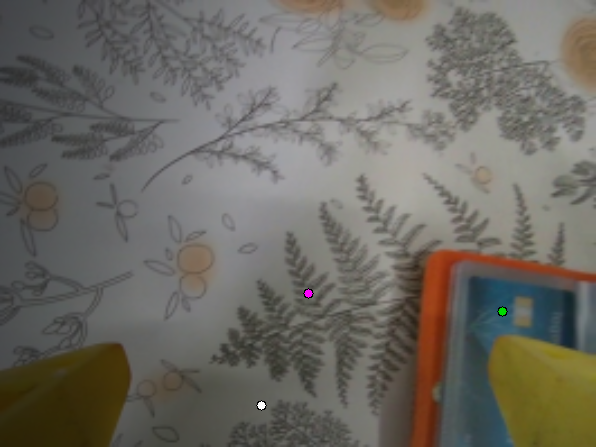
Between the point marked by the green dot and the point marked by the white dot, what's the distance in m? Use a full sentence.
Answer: The point marked by the white dot lies at a distance from the point marked by the green dot of about 0.095 m.
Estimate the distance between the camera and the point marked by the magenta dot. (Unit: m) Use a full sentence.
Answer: The distance between the camera and the point marked by the magenta dot comes out to 0.139 m.
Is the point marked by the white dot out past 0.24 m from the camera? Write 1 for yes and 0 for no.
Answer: 0
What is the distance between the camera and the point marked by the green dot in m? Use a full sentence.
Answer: The distance from the camera to the point marked by the green dot is 0.133 m.
